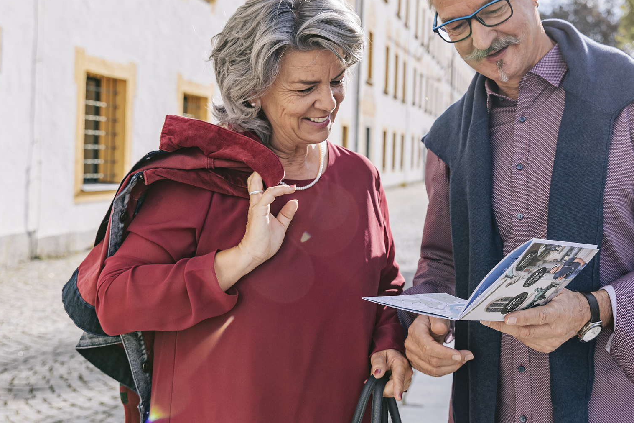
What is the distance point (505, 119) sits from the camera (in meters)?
1.91

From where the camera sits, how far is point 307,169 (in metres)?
1.99

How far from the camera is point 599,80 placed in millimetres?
1720

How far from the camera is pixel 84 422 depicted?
161 inches

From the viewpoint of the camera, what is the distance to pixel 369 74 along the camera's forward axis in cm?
2404

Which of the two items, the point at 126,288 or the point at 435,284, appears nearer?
the point at 126,288

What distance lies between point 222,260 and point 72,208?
27.3ft

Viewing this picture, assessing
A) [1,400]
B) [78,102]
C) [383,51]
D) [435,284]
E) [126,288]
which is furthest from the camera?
[383,51]

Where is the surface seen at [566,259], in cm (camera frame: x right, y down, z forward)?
(50, 10, 141)

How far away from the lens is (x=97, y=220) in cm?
990

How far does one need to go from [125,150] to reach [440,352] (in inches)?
371

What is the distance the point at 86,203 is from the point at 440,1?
28.2ft

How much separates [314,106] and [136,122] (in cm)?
931

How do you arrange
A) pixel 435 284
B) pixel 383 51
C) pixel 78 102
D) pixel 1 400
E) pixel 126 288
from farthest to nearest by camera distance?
pixel 383 51
pixel 78 102
pixel 1 400
pixel 435 284
pixel 126 288

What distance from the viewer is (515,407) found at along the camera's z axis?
1.80 meters

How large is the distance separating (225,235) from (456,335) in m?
0.72

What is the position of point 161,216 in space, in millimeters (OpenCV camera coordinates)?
(-382, 11, 1696)

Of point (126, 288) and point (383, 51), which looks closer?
point (126, 288)

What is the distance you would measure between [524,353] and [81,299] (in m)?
1.15

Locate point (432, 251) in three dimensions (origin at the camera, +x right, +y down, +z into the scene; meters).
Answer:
(0.36, 0.12, 2.16)

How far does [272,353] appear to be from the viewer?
68.1 inches

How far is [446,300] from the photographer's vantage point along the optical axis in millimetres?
1721

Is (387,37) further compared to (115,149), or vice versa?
(387,37)
